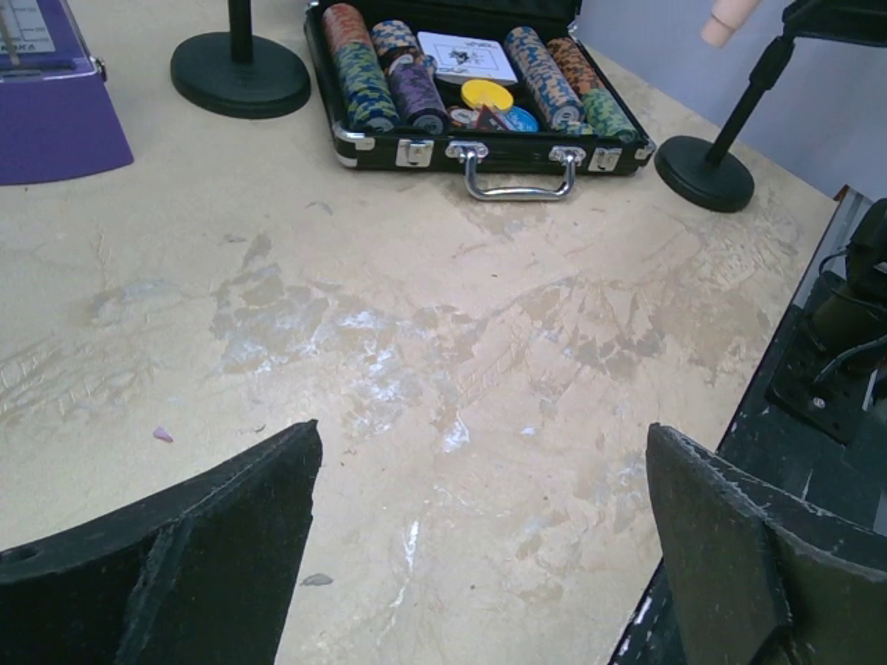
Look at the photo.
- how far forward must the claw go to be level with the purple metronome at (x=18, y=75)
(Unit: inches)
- around 10.5 inches
